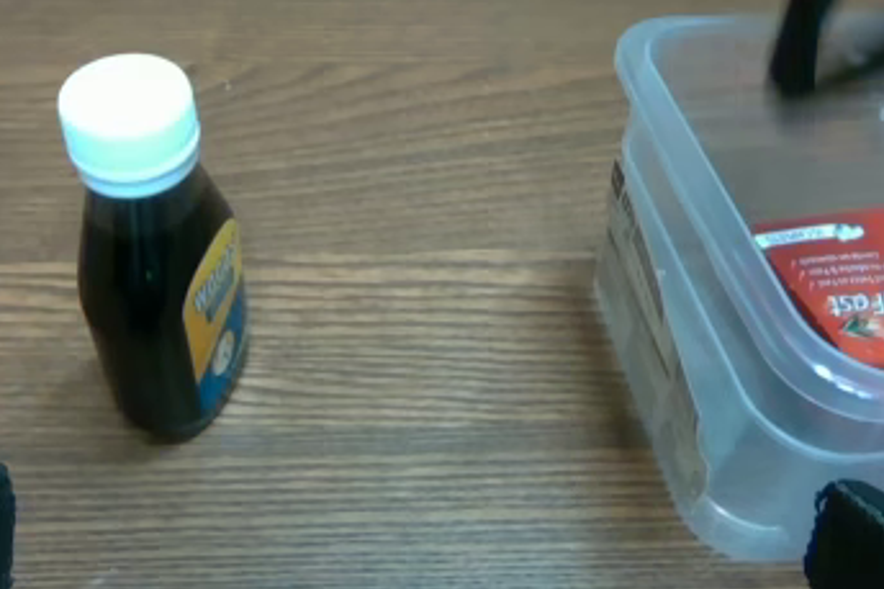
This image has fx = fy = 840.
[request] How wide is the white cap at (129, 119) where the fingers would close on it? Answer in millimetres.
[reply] 28 mm.
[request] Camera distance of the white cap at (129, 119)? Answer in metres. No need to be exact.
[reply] 0.18 m.
